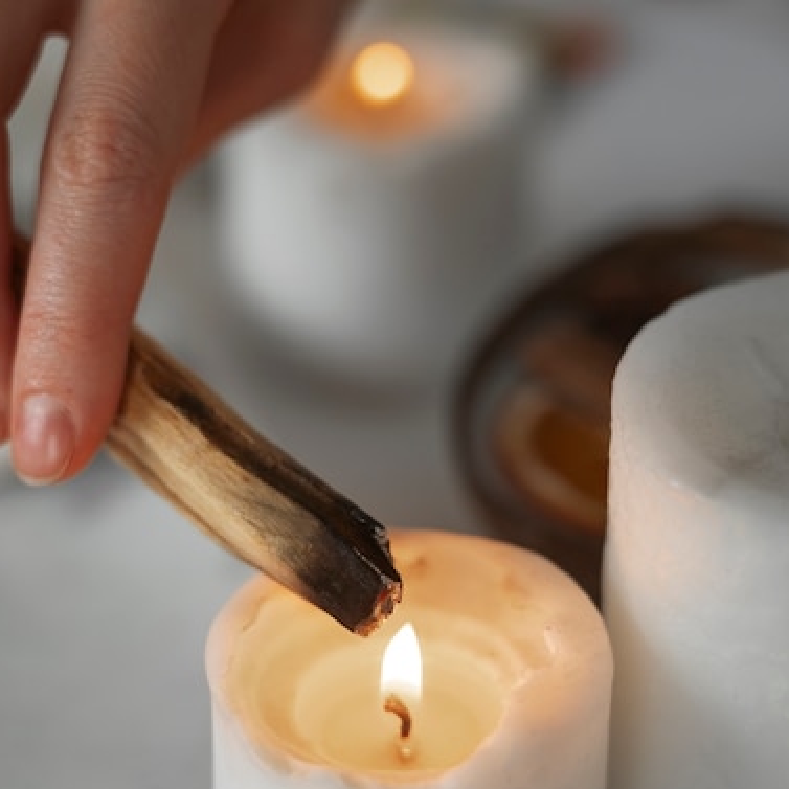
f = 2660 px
Q1. For a 3cm opening, is the wooden stick @ column 250, row 490 narrow enough? (yes/no)
A1. Yes

Q2. For a 20cm opening, is the white pillar candle @ column 379, row 195 narrow enough? (yes/no)
A2. Yes

Q3. which one is more distant the white pillar candle @ column 379, row 195 or the candle rim @ column 557, row 626
A3. The white pillar candle

